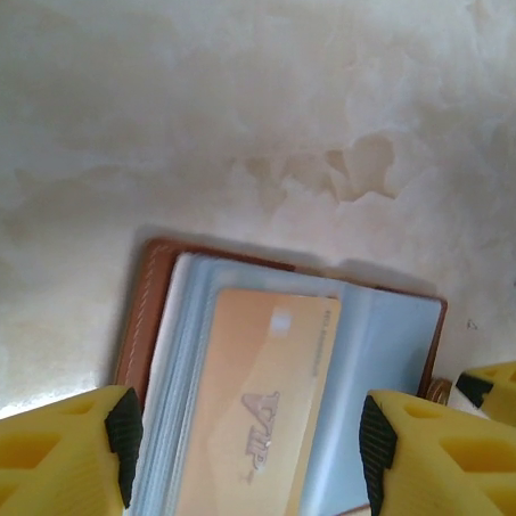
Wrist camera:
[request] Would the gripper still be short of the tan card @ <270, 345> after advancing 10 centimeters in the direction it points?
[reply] no
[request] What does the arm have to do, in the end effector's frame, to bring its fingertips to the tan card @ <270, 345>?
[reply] right 0.7 centimeters, down 2.5 centimeters, forward 5.3 centimeters
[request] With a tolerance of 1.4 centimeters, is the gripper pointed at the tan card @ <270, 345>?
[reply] no
